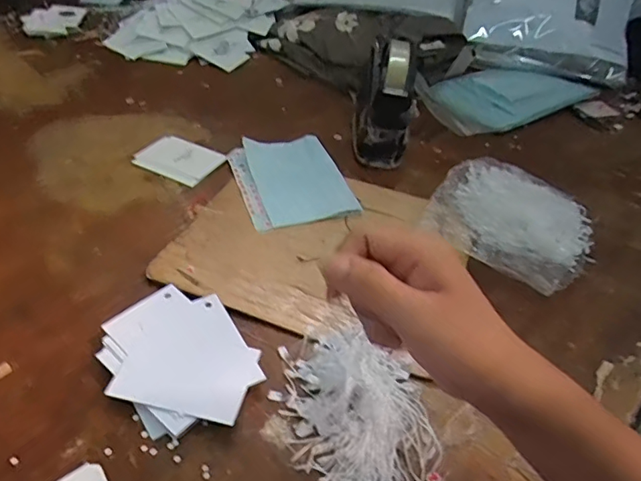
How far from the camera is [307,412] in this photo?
40.0 centimetres

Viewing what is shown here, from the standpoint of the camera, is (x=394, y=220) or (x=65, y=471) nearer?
(x=65, y=471)

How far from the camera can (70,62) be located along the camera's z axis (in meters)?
0.81

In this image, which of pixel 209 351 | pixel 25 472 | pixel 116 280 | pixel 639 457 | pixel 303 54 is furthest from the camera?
pixel 303 54

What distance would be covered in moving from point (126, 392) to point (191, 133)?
1.316 ft

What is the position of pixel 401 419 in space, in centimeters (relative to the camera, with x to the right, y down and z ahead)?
(6.2, 13.7, 39.8)

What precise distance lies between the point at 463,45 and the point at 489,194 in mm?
388

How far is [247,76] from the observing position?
32.89 inches

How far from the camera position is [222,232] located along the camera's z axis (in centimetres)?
54.8

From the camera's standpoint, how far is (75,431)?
380 mm

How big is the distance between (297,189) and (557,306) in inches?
12.04

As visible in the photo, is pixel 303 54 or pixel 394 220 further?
pixel 303 54

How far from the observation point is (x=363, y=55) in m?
0.83

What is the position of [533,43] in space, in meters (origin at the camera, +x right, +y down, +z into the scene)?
(0.378, -0.350, 0.923)

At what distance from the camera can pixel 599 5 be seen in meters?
0.91

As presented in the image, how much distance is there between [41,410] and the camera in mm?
392

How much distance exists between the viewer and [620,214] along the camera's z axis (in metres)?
0.64

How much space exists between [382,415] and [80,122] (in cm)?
55.6

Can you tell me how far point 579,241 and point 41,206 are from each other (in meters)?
0.59

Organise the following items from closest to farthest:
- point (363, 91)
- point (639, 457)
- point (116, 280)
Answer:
point (639, 457) → point (116, 280) → point (363, 91)

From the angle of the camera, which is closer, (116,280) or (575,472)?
(575,472)

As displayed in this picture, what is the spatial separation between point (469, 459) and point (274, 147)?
433 millimetres

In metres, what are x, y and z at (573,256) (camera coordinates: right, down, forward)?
(0.270, 0.017, 0.554)
